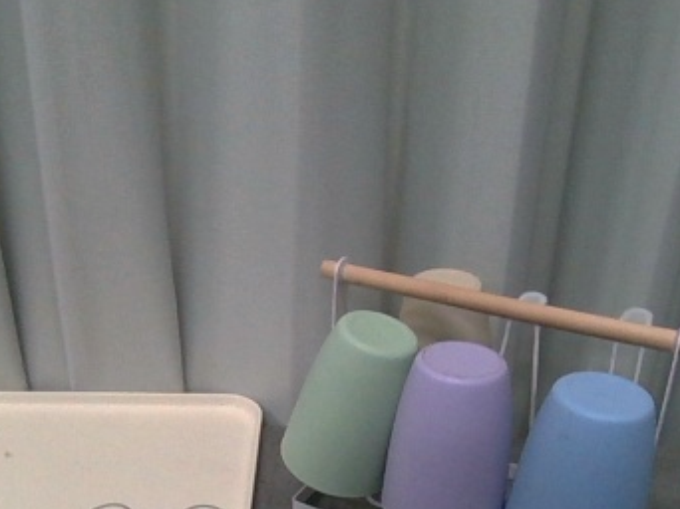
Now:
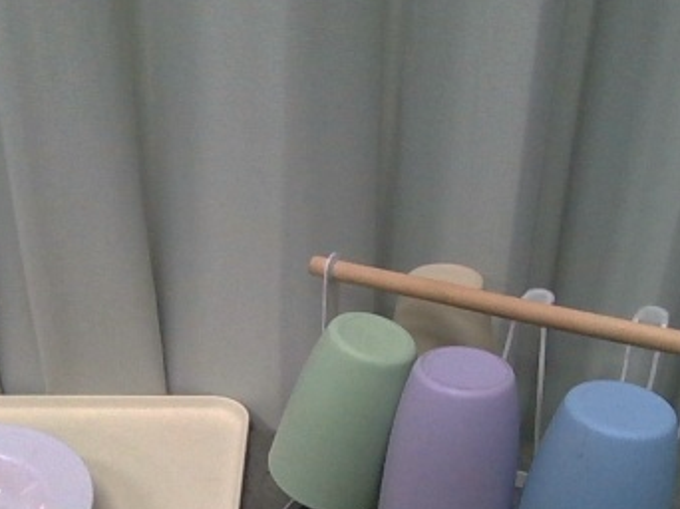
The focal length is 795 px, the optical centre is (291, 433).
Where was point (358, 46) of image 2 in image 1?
[367, 66]
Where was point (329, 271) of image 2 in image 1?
[338, 274]
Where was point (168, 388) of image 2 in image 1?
[186, 385]
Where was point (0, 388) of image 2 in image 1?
[28, 384]
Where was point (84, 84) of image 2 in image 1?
[113, 99]
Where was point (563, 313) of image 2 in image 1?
[554, 311]
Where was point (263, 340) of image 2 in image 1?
[276, 340]
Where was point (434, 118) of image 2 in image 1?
[437, 132]
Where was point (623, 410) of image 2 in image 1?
[605, 398]
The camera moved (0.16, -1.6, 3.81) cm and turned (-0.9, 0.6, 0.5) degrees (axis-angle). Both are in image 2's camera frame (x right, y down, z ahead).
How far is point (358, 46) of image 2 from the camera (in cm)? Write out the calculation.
In image 1: (367, 66)
Lens distortion: small
With the camera's turn undone = (367, 66) rotated by (0.9, -0.6, -0.5) degrees = (356, 50)
Parallax in y = 50 - 46 = 4 px, too small to triangulate
Depth by eye ≈ 51.8 cm
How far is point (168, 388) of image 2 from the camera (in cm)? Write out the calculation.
In image 1: (186, 385)
Lens distortion: small
With the camera's turn undone = (186, 385) rotated by (0.9, -0.6, -0.5) degrees = (177, 373)
Parallax in y = 373 - 388 = -15 px
Pixels from centre = 373 - 433 = -60 px
Depth = (focal length × move down - pixels from centre × move ahead) / parallax = (795 × (-1.6) - (-60) × 3.81) / (-15) = (-1272 - (-228.6)) / (-15) = -1043.4 / (-15) = 69.6 cm
